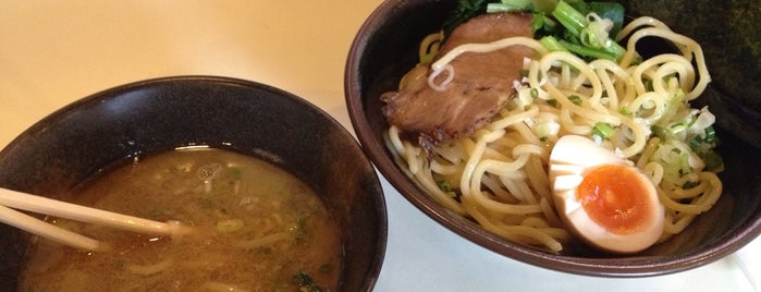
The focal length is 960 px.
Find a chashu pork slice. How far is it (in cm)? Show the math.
Location: (465, 86)
Edge pixels: (402, 136), (530, 21)
Span in the image = √((530 - 402)² + (136 - 21)²) = 172 px
Physical span ≈ 7.3 cm
Distance from the camera = focal length · physical span / span in the image = 960 · 7.3 / 172 = 40.7 cm
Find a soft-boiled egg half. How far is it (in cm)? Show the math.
Location: (604, 196)
Edge pixels: (553, 147), (651, 244)
Span in the image = √((651 - 553)² + (244 - 147)²) = 138 px
Physical span ≈ 5.4 cm
Distance from the camera = focal length · physical span / span in the image = 960 · 5.4 / 138 = 37.6 cm
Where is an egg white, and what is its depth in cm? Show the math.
Location: (572, 208)
Edge pixels: (553, 147), (646, 247)
Span in the image = √((646 - 553)² + (247 - 147)²) = 137 px
Physical span ≈ 5.3 cm
Distance from the camera = focal length · physical span / span in the image = 960 · 5.3 / 137 = 37.1 cm
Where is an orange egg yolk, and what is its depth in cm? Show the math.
Location: (615, 198)
Edge pixels: (585, 174), (646, 221)
Span in the image = √((646 - 585)² + (221 - 174)²) = 77 px
Physical span ≈ 3.0 cm
Distance from the camera = focal length · physical span / span in the image = 960 · 3.0 / 77 = 37.4 cm
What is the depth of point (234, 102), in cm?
39.3
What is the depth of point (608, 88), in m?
0.417
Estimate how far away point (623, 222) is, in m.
0.374
